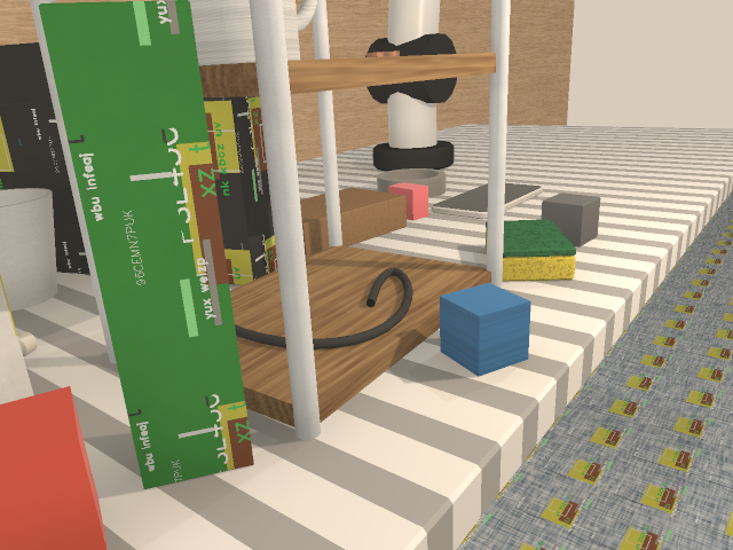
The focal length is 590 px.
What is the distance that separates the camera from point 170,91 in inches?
8.17

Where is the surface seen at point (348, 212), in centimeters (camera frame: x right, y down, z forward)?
(-1.7, -6.0, 57.0)

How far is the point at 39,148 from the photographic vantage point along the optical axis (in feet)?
1.657

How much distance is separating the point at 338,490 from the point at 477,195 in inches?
21.16

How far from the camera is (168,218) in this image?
0.725ft

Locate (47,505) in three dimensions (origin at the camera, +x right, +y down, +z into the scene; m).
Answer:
(-0.107, 0.078, 0.198)

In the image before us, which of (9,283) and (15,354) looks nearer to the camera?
(15,354)

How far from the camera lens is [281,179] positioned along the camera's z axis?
0.239m

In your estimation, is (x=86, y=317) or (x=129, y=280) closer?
(x=129, y=280)

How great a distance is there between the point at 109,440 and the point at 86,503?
90 mm

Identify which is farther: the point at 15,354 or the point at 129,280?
the point at 15,354

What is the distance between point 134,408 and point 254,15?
0.162m

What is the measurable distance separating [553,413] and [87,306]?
1.161ft

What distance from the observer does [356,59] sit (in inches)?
10.78

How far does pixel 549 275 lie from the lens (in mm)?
460

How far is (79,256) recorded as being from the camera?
53.2 cm

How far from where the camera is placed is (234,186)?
1.507 ft
